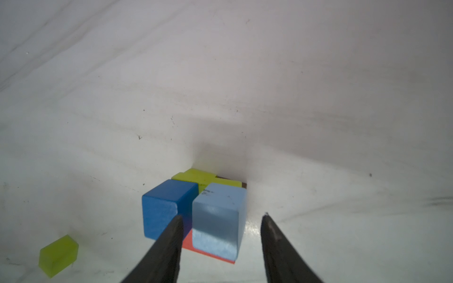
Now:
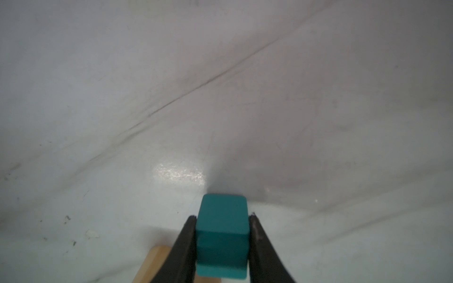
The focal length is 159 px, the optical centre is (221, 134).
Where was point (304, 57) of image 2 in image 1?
out of view
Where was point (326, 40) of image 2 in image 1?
out of view
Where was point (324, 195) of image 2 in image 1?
out of view
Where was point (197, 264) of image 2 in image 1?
moved
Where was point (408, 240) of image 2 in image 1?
out of view
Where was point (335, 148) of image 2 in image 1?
out of view
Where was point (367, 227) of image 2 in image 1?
out of view
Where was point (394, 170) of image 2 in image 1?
out of view
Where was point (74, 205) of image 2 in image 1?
out of view
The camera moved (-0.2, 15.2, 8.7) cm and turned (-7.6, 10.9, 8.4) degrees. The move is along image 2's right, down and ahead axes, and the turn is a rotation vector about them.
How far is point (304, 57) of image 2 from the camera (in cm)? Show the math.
Match in image 1: out of view, so can't triangulate
Depth by eye ≈ 8.7 cm
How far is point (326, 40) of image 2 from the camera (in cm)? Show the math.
Match in image 1: out of view, so can't triangulate
Depth by eye ≈ 8.3 cm
